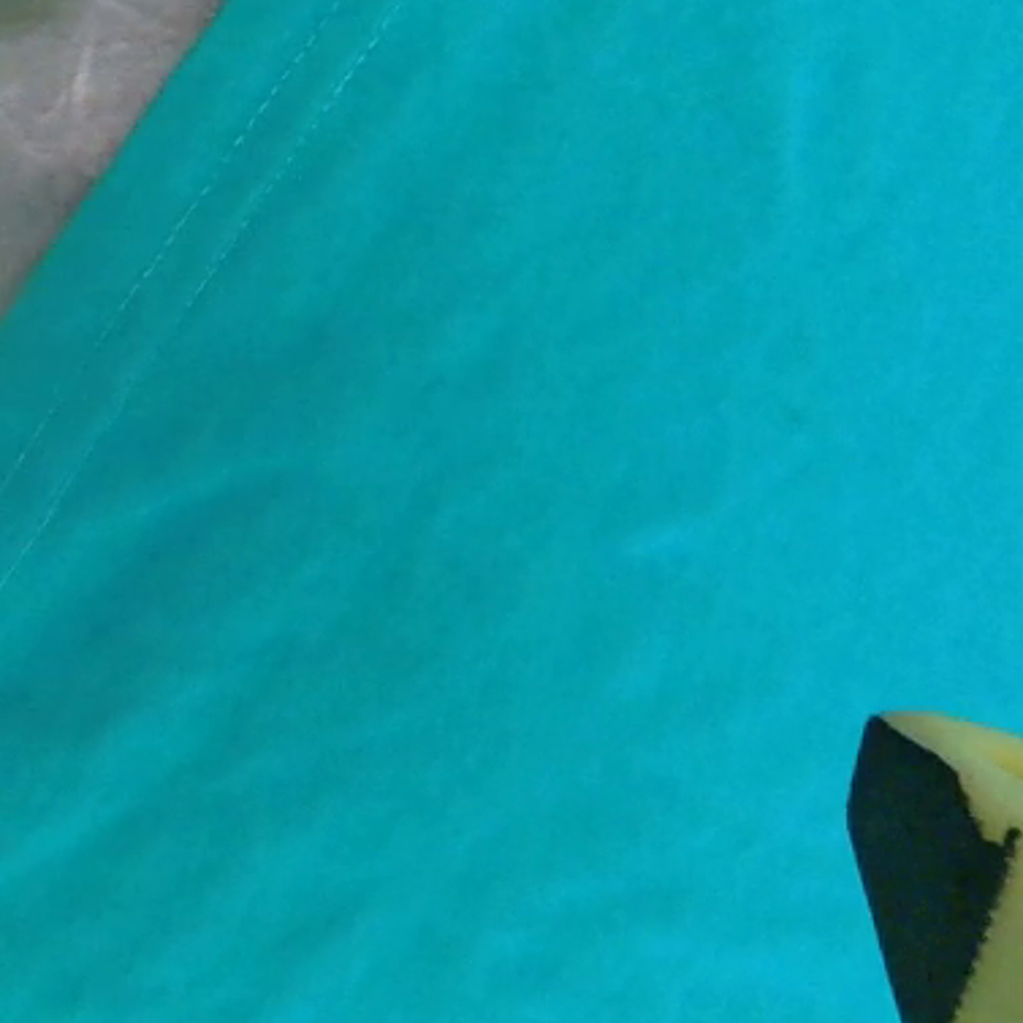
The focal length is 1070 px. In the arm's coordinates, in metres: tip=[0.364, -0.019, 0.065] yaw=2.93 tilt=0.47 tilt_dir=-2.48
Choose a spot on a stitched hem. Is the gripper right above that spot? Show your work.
Stitched hem: at (199, 226)
Spot straight below the gripper: (273, 606)
Gap right in the image ≈ -0.008 m
Gap up in the image ≈ 0.050 m
Image right, in the arm's axes = (cos(yaw), sin(yaw)) = (cos(2.93), sin(2.93)) = (-0.978, 0.210)
Image up, in the arm's axes = (-sin(yaw), cos(yaw)) = (-0.210, -0.978)
Move = gap right × image right + gap up × image up = -0.008 × (-0.978, 0.210) + 0.050 × (-0.210, -0.978) = (-0.003, -0.051) m
Target = tip + move = (0.364, -0.019) + (-0.003, -0.051) = (0.361, -0.070) m
Length of the move = √((-0.003)² + (-0.051)²) = 0.051 m
Lined up (within 0.02 m)? 0.051 ≥ 0.02, so no
